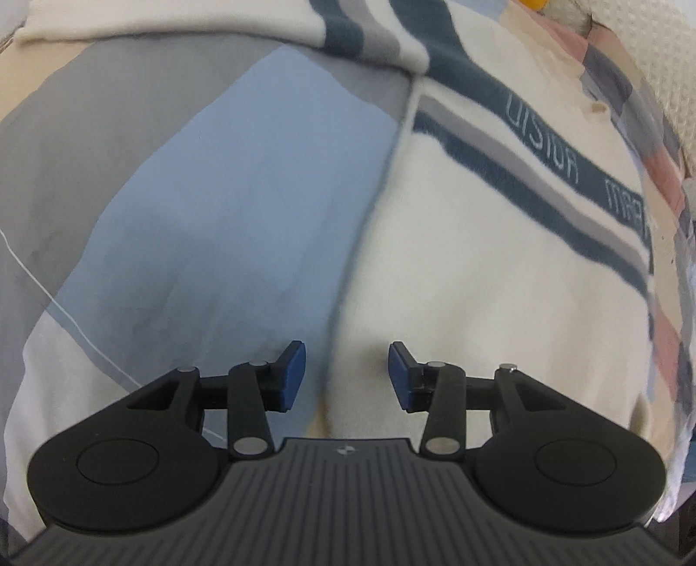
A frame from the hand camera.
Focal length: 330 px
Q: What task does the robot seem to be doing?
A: Handling or folding a garment
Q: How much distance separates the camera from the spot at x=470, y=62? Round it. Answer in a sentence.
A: Judging by eye, the spot at x=470, y=62 is 29 centimetres from the camera.
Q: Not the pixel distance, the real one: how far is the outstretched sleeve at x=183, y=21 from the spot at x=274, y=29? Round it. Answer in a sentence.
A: The actual distance between the outstretched sleeve at x=183, y=21 and the spot at x=274, y=29 is close to 8 centimetres.
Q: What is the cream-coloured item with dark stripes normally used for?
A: Wearing on the upper body
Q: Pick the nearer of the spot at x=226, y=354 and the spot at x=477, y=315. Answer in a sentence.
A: Between the spot at x=477, y=315 and the spot at x=226, y=354, the nearer to the camera turns out to be the spot at x=226, y=354.
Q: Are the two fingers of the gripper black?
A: Yes, both gripper fingers are black.
